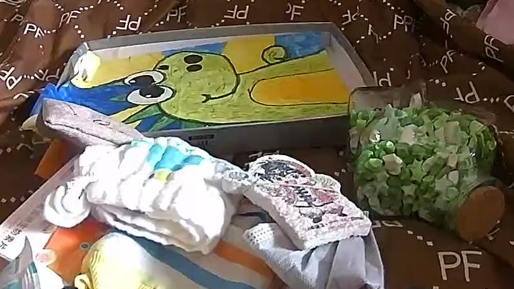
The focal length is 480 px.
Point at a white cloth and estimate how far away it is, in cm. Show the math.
Location: (163, 190)
Edges: (74, 173), (235, 205)
Size in pixels = sqrt((235 - 74)^2 + (205 - 173)^2) = 164 px
True size: about 11.8 cm
Depth = focal length * true size / size in pixels = 480 * 11.8 / 164 = 34.5 cm
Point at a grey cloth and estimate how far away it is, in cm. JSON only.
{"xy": [340, 270], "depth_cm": 26.2}
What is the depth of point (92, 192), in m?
0.31
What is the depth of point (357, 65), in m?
0.56
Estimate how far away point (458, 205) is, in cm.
33.3
